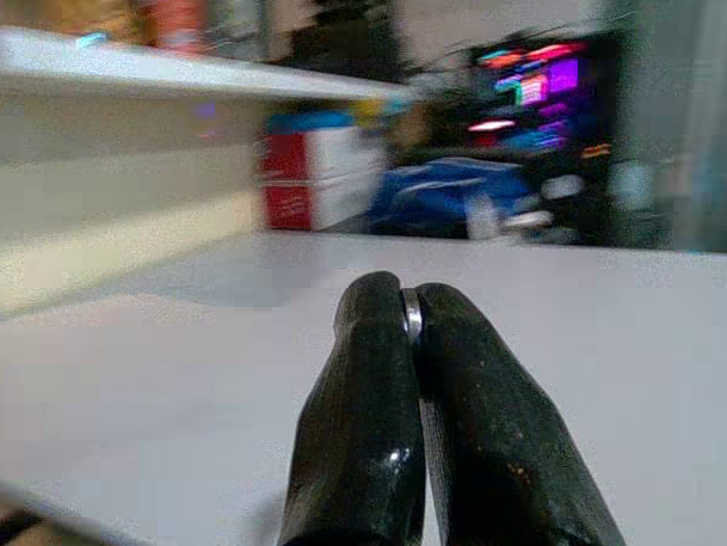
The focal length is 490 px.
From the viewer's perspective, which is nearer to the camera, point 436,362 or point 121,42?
point 436,362

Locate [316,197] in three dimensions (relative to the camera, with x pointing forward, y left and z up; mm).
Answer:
(936, 92, 146)

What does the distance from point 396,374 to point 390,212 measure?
0.890 meters

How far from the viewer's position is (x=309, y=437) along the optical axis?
62mm

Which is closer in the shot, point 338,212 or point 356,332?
point 356,332

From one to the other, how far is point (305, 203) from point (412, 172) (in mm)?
219

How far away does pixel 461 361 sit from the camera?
70 mm

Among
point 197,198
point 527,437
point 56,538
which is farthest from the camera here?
point 197,198

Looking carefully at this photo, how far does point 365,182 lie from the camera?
1.091m

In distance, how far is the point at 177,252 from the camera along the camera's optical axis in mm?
823

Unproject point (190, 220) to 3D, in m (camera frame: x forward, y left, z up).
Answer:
(0.840, 0.302, 0.091)

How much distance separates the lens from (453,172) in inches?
35.93

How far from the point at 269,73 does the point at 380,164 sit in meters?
0.440

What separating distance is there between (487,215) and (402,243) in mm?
163

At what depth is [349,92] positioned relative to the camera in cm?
93.1

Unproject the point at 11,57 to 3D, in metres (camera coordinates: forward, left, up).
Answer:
(0.416, 0.305, 0.187)

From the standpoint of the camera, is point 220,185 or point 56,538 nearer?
point 56,538

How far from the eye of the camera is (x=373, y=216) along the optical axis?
3.266ft

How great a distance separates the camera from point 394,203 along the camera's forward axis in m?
0.930

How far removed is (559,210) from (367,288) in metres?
1.036

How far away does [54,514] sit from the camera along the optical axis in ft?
0.919

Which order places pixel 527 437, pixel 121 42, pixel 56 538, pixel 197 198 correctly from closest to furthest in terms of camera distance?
pixel 527 437 → pixel 56 538 → pixel 121 42 → pixel 197 198

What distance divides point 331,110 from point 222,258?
40.8 centimetres
